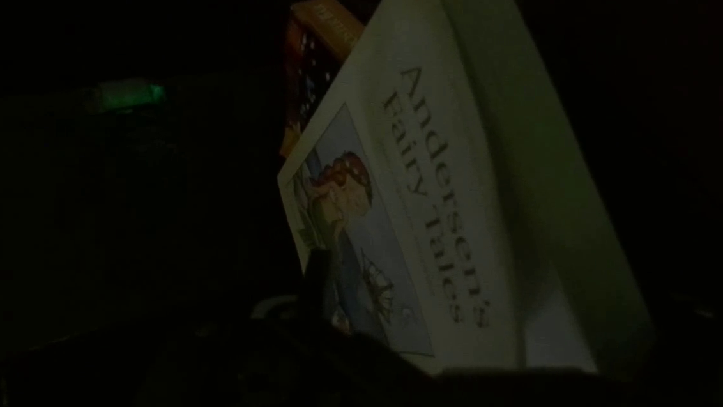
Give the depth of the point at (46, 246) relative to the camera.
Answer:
29.6 cm
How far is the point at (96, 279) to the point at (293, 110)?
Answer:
16.6 cm
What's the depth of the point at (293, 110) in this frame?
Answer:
29.8 cm
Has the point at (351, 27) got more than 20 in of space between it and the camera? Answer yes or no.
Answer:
no
